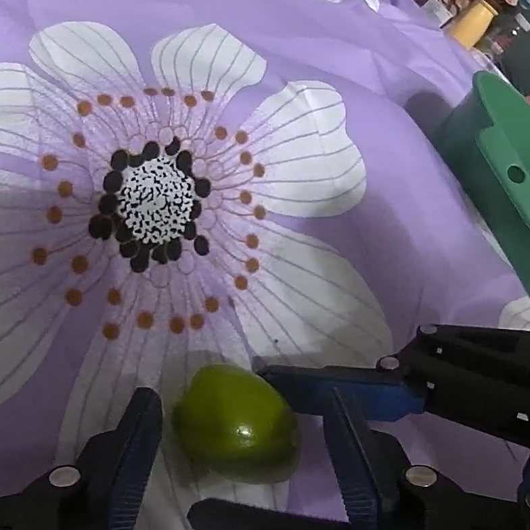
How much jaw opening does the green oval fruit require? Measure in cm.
3.9
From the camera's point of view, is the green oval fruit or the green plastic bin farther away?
green plastic bin
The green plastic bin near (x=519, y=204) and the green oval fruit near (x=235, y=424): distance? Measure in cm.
18.8
